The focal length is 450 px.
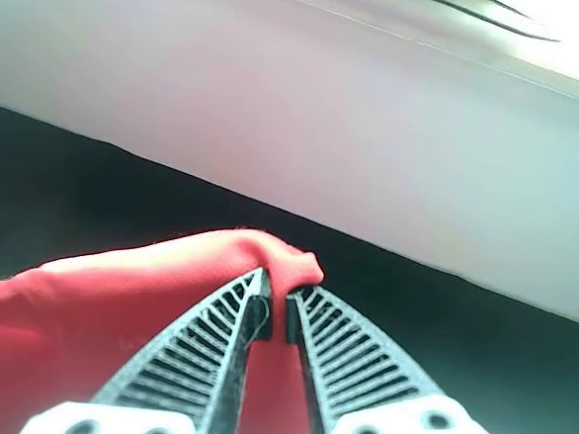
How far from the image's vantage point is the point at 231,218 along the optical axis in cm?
50.3

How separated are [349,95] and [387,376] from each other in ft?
1.017

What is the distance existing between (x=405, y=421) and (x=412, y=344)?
14.92 inches

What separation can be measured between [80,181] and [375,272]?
13.52 inches

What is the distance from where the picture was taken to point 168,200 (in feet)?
1.667

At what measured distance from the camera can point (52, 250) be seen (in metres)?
0.443

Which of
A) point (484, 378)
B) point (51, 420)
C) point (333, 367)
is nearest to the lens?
point (51, 420)

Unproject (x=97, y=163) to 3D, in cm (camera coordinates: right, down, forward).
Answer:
(-22.6, -6.3, 53.0)

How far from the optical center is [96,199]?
19.44 inches

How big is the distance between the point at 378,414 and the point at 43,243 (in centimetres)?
44.9

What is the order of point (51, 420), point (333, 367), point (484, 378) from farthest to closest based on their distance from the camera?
point (484, 378) > point (333, 367) > point (51, 420)

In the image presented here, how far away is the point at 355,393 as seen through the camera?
0.292ft

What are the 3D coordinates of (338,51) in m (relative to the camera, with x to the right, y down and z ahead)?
(0.038, -0.129, 0.350)

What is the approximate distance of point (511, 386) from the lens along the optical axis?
420 mm

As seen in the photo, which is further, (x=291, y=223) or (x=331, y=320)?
(x=291, y=223)

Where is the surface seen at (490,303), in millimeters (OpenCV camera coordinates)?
(213, 91, 478)

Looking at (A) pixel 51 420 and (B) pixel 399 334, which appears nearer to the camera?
(A) pixel 51 420

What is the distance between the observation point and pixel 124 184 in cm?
51.5

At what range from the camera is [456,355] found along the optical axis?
43.2 cm

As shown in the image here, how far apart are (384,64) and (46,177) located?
0.386m

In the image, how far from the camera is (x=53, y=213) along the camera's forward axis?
1.554 feet
